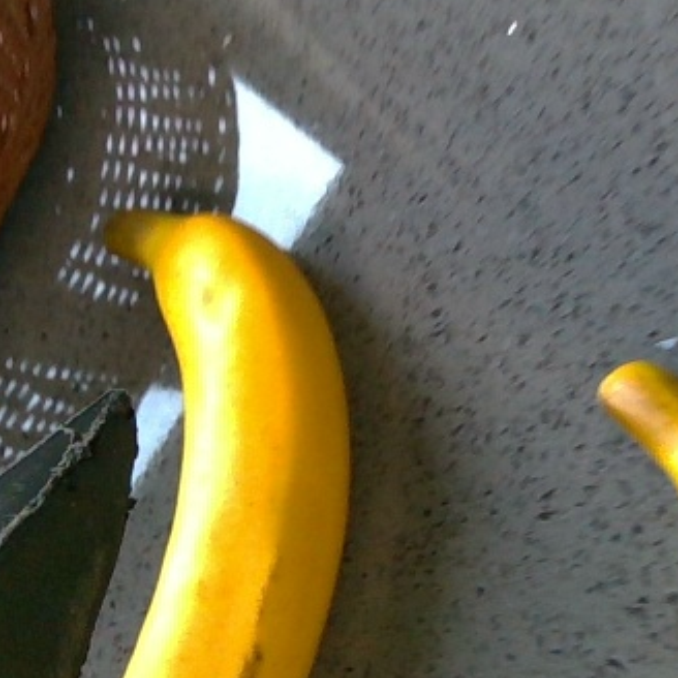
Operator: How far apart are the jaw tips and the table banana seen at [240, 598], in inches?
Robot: 4 inches
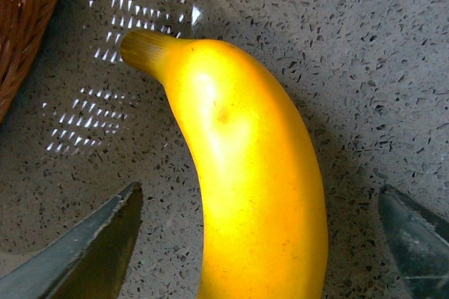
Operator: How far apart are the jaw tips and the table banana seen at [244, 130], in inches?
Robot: 1 inch
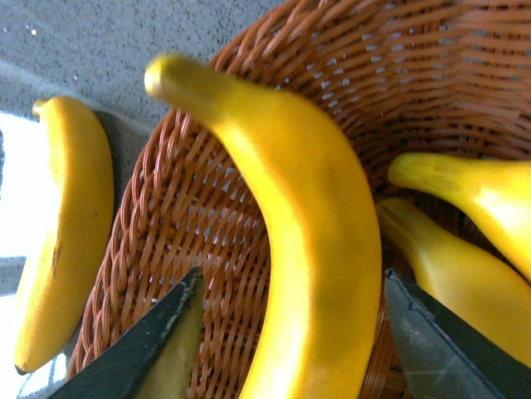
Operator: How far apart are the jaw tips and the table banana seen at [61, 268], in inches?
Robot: 6 inches
